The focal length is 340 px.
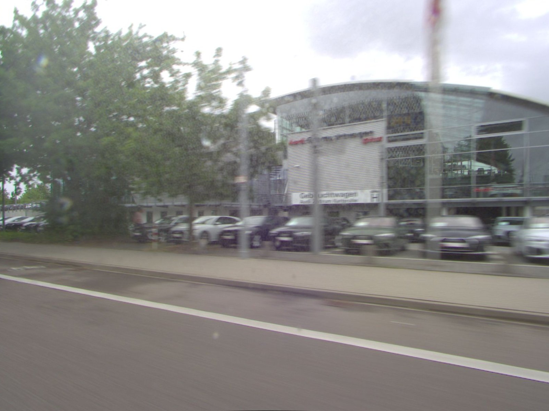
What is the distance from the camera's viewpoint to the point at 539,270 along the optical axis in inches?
327

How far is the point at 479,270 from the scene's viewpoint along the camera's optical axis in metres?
8.05

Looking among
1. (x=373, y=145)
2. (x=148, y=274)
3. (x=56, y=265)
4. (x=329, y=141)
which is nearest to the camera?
(x=148, y=274)

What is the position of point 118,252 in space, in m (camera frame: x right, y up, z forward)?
(-5.71, -1.67, 12.15)

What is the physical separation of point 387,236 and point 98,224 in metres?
15.0

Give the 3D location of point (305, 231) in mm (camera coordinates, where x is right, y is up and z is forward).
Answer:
(1185, -952, 12799)

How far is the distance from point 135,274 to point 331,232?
8245mm

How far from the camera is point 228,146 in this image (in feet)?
46.4

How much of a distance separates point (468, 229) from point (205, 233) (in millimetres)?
10629

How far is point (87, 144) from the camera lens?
13540mm

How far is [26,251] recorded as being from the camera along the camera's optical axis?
13099 millimetres

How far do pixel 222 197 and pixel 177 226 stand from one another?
4.75m

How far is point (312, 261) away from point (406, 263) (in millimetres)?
2536

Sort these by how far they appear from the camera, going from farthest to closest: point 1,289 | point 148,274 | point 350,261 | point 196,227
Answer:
point 196,227
point 350,261
point 148,274
point 1,289

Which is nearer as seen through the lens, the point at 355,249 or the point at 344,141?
the point at 355,249

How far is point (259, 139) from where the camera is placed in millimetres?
13644

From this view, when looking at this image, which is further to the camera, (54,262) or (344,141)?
(344,141)

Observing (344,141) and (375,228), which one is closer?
(375,228)

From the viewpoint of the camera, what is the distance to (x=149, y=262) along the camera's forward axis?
32.8ft

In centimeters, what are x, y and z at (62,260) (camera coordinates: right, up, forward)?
(-693, -172, 1080)

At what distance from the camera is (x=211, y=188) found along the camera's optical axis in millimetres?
11741

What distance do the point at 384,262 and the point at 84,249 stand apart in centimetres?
1153

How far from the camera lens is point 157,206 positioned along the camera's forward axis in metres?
37.9
